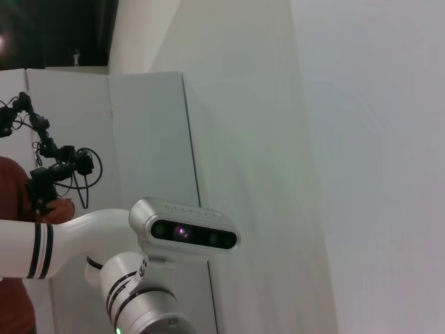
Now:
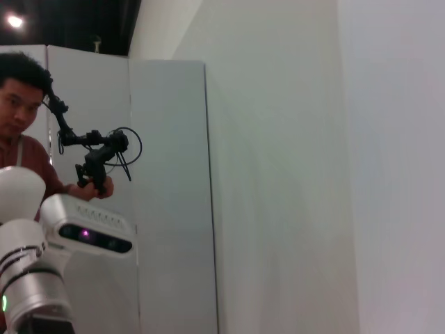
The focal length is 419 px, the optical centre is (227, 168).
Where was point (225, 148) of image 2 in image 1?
[207, 156]
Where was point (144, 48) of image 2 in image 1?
[123, 59]
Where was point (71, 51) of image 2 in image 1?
[50, 72]
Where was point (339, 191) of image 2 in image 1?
[313, 193]
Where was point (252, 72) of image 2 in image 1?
[226, 83]
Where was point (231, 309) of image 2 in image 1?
[224, 311]
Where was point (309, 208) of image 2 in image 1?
[288, 211]
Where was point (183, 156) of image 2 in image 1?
[168, 166]
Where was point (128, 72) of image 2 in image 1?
[108, 88]
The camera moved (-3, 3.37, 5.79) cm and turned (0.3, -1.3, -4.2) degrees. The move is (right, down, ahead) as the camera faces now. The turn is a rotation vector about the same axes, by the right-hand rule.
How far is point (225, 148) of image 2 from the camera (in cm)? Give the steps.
In image 1: (207, 156)
Lens distortion: small
Corrected for the turn = (207, 156) rotated by (-0.3, 1.3, 4.2) degrees = (217, 157)
Disparity in y = 157 - 148 = 9 px, too small to triangulate
Depth by eye ~ 164.3 cm
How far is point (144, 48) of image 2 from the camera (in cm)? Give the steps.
In image 1: (123, 59)
Lens distortion: small
Corrected for the turn = (123, 59) rotated by (-0.3, 1.3, 4.2) degrees = (141, 55)
Disparity in y = 55 - 48 = 7 px, too small to triangulate
Depth by eye ~ 288.9 cm
